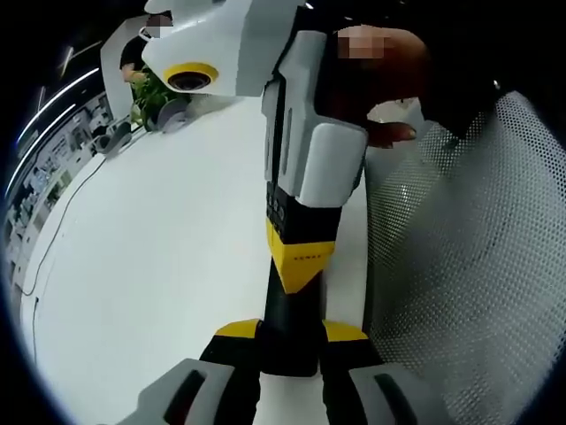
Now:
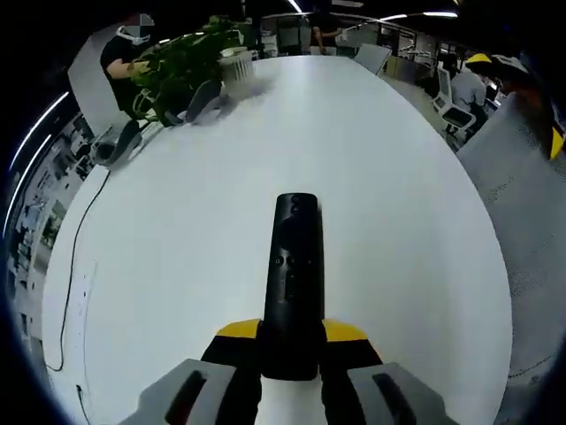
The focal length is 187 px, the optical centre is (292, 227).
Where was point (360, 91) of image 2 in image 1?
hidden
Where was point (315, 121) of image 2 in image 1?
[227, 134]
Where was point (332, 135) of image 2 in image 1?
[226, 145]
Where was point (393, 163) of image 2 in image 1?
[254, 164]
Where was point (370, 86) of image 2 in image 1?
hidden
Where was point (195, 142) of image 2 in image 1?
[154, 146]
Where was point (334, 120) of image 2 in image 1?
[242, 133]
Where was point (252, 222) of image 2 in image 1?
[140, 200]
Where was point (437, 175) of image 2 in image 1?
hidden
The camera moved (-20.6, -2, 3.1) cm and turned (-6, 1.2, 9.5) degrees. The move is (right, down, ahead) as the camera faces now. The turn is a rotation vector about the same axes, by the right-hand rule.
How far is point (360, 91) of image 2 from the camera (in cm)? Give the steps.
In image 1: hidden, so can't triangulate
Depth: about 35.9 cm
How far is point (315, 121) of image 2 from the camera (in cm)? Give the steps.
In image 1: (227, 134)
Lens distortion: too large to triangulate
Depth: about 27.1 cm
